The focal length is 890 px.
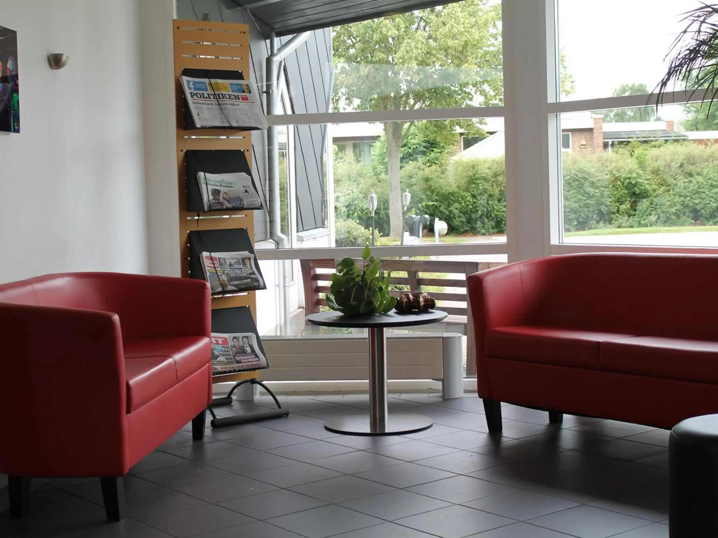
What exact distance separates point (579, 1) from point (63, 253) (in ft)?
10.8

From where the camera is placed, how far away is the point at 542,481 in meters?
3.62

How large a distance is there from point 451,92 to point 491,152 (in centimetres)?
46

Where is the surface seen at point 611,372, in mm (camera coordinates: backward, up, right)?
(-4019, -470, 1146)

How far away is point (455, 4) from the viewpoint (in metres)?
5.56

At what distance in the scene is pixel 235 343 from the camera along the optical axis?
5066mm

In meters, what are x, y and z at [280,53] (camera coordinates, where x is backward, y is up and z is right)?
(-5.76, 1.40, -0.51)

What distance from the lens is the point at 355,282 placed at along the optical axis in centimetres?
456

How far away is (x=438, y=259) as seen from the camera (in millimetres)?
5649

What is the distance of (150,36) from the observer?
565 cm

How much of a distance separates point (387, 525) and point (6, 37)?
262 cm

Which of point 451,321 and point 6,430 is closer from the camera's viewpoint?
point 6,430

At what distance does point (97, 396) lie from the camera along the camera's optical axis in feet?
10.6

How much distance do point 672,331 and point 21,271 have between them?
314 centimetres

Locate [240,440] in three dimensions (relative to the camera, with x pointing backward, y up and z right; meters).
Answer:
(-4.46, -0.86, -0.60)

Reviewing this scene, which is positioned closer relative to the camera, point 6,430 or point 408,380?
point 6,430

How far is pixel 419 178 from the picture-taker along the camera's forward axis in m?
5.66

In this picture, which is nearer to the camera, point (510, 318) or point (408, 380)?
point (510, 318)

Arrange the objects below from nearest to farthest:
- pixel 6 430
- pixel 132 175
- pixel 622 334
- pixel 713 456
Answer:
pixel 713 456, pixel 6 430, pixel 622 334, pixel 132 175

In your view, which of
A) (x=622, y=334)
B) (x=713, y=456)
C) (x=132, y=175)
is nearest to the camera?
(x=713, y=456)

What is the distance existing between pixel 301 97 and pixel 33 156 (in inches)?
81.0

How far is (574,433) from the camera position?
4418mm

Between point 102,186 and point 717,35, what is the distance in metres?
3.20
